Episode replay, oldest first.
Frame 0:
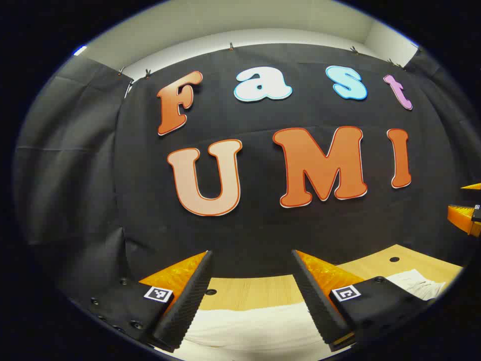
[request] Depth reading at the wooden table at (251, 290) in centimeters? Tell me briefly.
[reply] 52.8 centimeters.
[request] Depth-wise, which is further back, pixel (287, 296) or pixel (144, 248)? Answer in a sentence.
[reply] That's pixel (144, 248).
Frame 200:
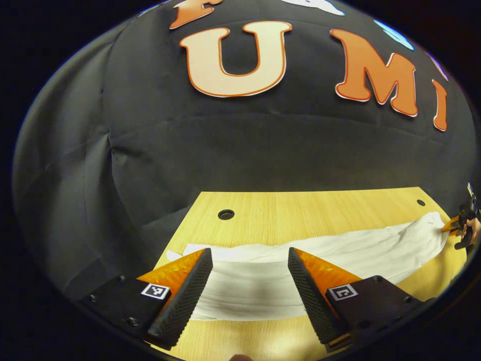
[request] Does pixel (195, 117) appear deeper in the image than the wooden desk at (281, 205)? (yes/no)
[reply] No
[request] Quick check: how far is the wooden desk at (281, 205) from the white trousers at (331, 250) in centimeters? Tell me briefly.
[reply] Roughly 24.9 centimeters.
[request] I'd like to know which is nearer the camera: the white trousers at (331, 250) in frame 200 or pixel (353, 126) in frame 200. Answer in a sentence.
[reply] The white trousers at (331, 250) in frame 200 is the nearer one.
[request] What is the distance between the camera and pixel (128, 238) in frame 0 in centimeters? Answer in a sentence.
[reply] It's 59.2 centimeters away.
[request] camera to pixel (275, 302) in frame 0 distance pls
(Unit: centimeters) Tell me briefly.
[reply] Maybe 42.1 centimeters.
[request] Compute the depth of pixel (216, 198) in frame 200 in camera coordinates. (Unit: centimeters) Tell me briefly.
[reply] Around 60.3 centimeters.
